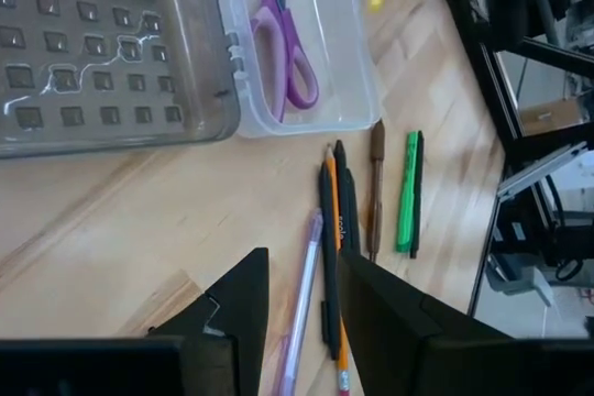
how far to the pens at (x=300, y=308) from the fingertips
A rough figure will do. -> Around 6 inches.
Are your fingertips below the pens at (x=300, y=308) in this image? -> No.
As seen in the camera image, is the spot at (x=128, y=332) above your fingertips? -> No.
